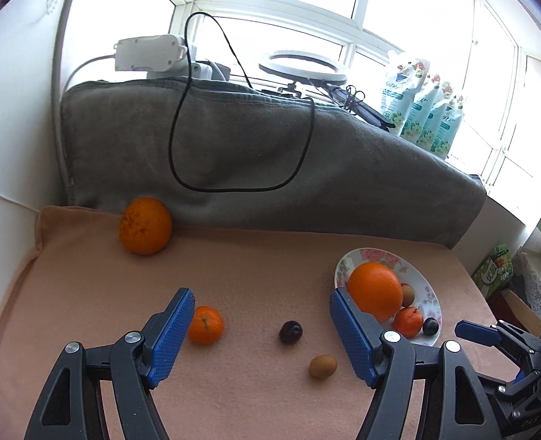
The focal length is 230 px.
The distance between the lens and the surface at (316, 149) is 10.7 inches.
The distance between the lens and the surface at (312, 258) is 12.5 inches.
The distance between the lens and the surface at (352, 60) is 32.6 inches.
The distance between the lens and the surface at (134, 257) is 9.7 inches.
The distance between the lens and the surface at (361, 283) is 9.4 inches.
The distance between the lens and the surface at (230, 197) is 11.3 inches.
